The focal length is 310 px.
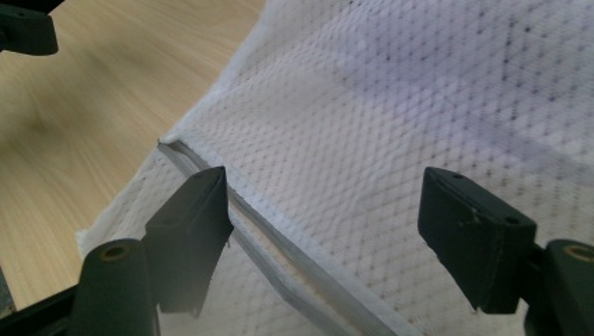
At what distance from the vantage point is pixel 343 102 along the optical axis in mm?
180

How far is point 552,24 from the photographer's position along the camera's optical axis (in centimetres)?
12.5

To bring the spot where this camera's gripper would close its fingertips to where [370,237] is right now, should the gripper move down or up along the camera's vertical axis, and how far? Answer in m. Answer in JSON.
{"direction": "down", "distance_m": 0.027}

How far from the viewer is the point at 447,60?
0.506 ft

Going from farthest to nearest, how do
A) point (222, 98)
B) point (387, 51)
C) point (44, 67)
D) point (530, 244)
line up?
point (44, 67)
point (222, 98)
point (387, 51)
point (530, 244)

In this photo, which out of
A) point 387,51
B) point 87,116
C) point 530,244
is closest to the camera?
point 530,244

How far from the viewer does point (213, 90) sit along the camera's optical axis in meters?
0.224

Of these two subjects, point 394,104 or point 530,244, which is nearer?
point 530,244

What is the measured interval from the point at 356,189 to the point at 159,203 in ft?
0.415

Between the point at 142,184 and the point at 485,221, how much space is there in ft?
0.668

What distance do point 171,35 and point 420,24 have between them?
213 millimetres

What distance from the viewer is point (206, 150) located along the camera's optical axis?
20.3cm

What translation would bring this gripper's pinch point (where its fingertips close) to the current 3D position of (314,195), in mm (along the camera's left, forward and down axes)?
(-1, 53, 8)

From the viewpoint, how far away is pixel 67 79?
0.942 feet

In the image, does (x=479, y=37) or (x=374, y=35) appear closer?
(x=479, y=37)

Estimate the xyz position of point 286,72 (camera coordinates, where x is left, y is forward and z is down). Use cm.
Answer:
(0.7, 20.1, -6.3)

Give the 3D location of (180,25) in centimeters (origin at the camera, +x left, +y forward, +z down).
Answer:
(10.5, 27.4, -12.8)

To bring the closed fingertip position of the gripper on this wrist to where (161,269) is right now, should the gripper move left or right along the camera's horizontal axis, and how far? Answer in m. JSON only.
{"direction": "left", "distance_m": 0.038}

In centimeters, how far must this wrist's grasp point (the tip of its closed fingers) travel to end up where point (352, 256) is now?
5.2

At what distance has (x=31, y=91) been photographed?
0.295 metres

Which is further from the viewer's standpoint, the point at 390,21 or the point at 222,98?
the point at 222,98

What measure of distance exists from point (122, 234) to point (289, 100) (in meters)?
0.138

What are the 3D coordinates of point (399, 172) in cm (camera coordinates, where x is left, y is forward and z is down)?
(-5.2, 15.2, 0.3)

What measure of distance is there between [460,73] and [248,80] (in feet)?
0.427

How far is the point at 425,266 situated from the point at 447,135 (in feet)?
0.212

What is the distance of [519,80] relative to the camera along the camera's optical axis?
0.448 ft

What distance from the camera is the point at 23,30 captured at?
0.168m
